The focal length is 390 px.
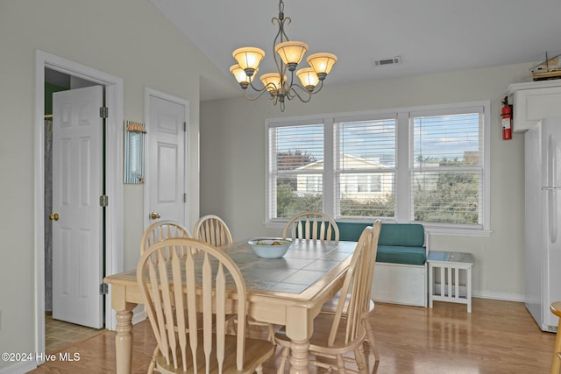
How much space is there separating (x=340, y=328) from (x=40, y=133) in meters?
2.38

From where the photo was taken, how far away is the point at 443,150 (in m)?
4.43

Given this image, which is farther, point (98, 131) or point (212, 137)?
point (212, 137)

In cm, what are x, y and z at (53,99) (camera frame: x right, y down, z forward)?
(-209, -81, 360)

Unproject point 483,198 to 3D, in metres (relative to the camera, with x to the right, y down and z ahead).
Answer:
(2.21, 0.12, 4.24)

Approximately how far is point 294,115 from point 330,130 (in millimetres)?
532

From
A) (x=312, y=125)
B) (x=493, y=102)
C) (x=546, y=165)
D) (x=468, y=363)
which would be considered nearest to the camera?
(x=468, y=363)

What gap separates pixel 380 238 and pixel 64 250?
10.6 ft

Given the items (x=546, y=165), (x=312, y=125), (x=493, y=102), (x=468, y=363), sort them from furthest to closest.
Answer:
(x=312, y=125) → (x=493, y=102) → (x=546, y=165) → (x=468, y=363)

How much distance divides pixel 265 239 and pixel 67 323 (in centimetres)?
211

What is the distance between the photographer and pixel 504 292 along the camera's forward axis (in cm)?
415

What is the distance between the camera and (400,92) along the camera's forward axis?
4.58 metres

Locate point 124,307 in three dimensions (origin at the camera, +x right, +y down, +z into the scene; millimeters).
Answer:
(-781, 607, 1960)

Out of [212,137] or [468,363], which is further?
[212,137]

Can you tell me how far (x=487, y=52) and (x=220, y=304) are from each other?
12.4 ft

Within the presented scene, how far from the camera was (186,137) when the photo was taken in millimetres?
4227

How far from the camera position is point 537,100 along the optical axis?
3.64 meters

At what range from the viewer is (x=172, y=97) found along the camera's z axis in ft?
13.1

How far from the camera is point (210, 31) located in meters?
4.09

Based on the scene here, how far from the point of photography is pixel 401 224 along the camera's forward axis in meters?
4.42

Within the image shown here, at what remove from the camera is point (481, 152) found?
4266mm

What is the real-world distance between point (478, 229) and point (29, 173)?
4215 mm

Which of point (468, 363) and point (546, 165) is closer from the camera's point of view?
point (468, 363)
